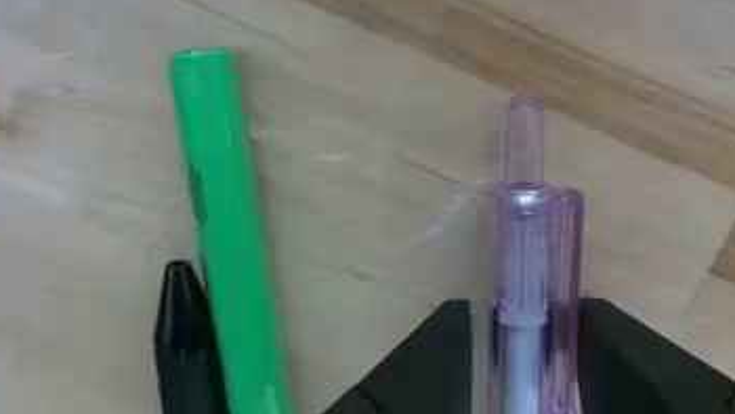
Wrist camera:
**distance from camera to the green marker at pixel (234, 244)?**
10.6 centimetres

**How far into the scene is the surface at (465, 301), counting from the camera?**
10.4 centimetres

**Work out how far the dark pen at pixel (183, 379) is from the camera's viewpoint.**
11.0 centimetres

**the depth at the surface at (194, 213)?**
10.7 centimetres

